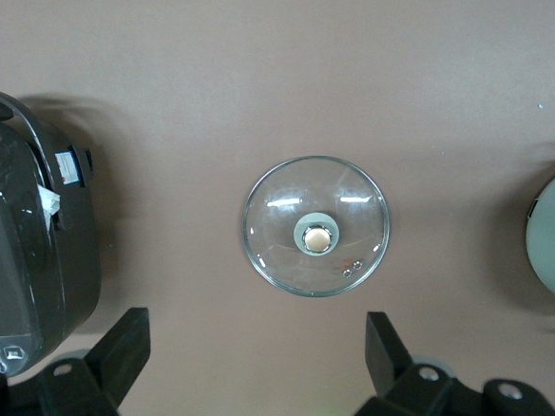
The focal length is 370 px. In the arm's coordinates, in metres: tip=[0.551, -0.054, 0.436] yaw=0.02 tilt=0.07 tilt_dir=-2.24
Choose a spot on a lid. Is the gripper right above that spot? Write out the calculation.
Lid: at (315, 217)
Where the gripper would land: (288, 190)
Offset right in the image ≈ 0.042 m
Offset up in the image ≈ -0.037 m
Image right, in the arm's axes = (cos(yaw), sin(yaw)) = (cos(0.02), sin(0.02)) = (1.000, 0.020)
Image up, in the arm's axes = (-sin(yaw), cos(yaw)) = (-0.020, 1.000)
Move = offset right × image right + offset up × image up = 0.042 × (1.000, 0.020) + (-0.037) × (-0.020, 1.000) = (0.043, -0.036) m
Goal = tip + move = (0.551, -0.054) + (0.043, -0.036) = (0.594, -0.090) m
Length of the move = √(0.043² + (-0.036)²) = 0.056 m
Lined up (within 0.02 m)? 0.056 ≥ 0.02, so no
